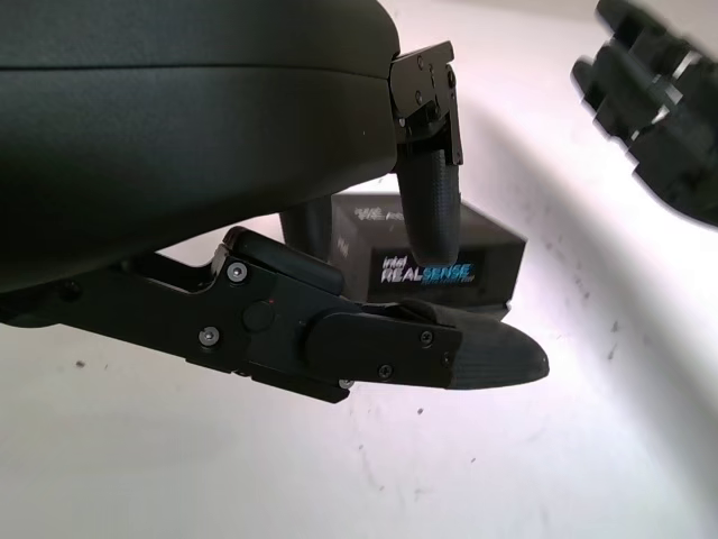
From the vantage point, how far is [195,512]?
0.19m

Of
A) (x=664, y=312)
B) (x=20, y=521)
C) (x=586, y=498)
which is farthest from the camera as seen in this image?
(x=664, y=312)

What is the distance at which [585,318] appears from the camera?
31.6 cm

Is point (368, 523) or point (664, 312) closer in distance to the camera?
point (368, 523)

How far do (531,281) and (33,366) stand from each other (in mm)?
310

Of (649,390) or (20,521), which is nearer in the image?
(20,521)

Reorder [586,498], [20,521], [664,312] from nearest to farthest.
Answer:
[20,521] < [586,498] < [664,312]

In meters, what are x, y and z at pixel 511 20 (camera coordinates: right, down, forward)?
(0.178, -0.286, 0.510)

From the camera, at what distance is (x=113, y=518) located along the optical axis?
18.1cm

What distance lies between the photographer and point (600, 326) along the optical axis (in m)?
0.32

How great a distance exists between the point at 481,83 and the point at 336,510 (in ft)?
1.30

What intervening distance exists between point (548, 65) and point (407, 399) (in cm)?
42.0

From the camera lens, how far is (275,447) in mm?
213

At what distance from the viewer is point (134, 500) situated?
186 millimetres

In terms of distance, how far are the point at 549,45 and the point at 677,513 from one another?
0.47m

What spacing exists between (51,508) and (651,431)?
0.32 meters

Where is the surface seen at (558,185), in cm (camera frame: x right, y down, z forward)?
(17.9, -7.1, 39.2)

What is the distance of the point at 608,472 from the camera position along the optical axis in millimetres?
249

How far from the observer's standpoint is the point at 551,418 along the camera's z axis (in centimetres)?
26.0

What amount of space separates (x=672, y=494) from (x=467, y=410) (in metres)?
0.13

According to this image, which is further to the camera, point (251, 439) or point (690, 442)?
point (690, 442)

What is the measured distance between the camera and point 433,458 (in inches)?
8.99

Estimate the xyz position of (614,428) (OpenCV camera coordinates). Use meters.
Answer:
(0.157, 0.100, 0.268)
